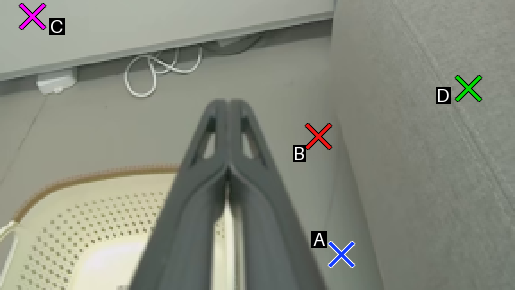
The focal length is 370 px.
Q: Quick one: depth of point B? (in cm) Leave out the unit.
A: 69.4
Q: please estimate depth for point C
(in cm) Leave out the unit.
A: 72.4
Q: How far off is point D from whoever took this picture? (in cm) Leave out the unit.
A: 25.9
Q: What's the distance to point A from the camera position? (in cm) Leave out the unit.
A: 55.8
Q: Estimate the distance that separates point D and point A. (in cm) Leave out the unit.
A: 35.7
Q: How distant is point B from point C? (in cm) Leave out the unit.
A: 65.1
